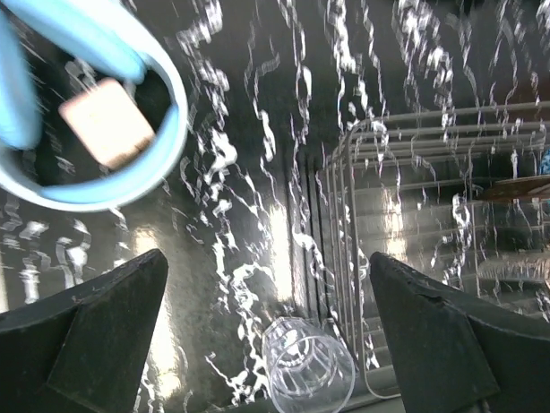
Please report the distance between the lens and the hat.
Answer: Not found.
Where in the image do you see a beige block, and how far from the camera (in centimeters)?
Answer: (x=108, y=119), 30.8 cm
Tell me the distance between the camera and the point at (x=312, y=374).
Answer: Approx. 40.7 cm.
